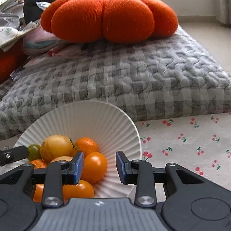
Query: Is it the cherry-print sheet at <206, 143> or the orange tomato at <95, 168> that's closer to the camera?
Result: the orange tomato
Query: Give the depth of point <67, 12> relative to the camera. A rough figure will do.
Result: approx. 10 in
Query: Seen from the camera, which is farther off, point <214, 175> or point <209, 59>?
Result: point <209, 59>
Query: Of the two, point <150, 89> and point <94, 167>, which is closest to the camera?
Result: point <94, 167>
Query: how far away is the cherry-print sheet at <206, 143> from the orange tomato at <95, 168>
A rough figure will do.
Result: approx. 6 in
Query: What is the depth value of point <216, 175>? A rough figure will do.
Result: approx. 7 in
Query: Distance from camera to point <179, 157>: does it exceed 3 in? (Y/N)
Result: Y
